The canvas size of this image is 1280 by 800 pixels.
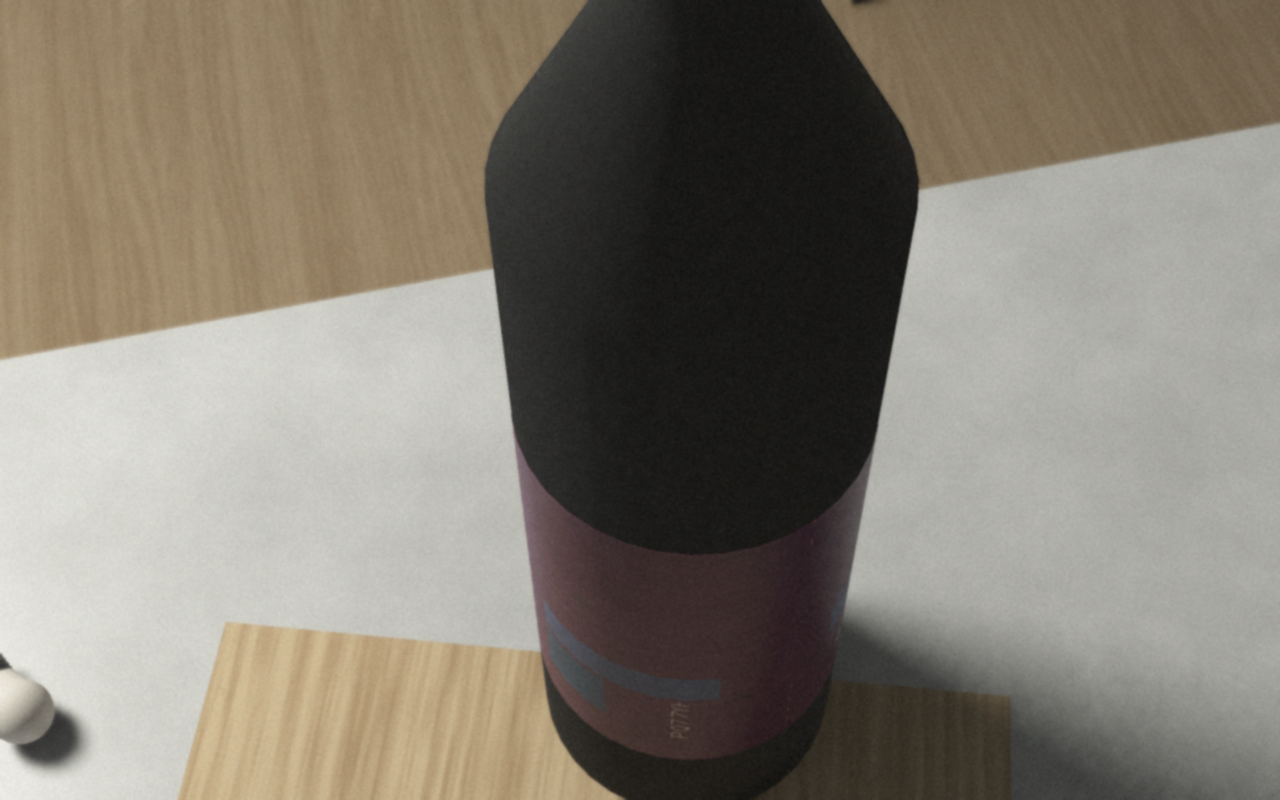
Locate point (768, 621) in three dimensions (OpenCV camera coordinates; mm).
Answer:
(31, 54, 426)

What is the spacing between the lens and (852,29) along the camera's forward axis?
1806 millimetres

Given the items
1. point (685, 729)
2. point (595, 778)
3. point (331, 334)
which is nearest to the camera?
point (685, 729)

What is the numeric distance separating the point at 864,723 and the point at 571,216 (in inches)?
10.29

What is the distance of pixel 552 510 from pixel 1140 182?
34.6 centimetres

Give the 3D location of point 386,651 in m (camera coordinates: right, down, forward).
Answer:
(-0.080, 0.079, 0.550)

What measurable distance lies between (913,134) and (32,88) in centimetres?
88.9

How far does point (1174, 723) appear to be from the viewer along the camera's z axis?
0.53m

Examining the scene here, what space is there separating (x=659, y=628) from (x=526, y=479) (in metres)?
0.05

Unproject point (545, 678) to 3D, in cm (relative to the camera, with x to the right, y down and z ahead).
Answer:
(-2.8, 8.3, 52.0)

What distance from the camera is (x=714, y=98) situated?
1.002 ft

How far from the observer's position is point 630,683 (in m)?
0.45

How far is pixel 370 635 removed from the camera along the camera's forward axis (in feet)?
1.82

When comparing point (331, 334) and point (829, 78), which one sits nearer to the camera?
point (829, 78)

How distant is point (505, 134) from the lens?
1.141ft

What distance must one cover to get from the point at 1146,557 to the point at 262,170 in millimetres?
1284

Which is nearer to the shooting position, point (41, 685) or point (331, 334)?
point (41, 685)

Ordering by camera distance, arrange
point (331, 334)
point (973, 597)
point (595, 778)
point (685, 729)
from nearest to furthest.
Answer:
point (685, 729)
point (595, 778)
point (973, 597)
point (331, 334)

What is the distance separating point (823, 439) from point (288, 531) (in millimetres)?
261

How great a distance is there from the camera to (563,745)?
532 mm

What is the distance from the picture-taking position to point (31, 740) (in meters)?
0.53

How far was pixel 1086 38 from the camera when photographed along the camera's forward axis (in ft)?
5.89

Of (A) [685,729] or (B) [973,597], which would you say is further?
(B) [973,597]
